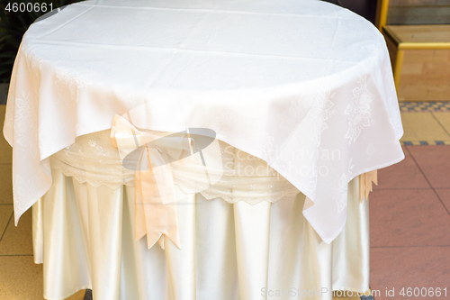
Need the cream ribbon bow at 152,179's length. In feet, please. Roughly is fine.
Roughly 1 ft
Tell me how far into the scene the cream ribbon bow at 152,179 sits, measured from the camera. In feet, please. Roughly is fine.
Roughly 5 ft
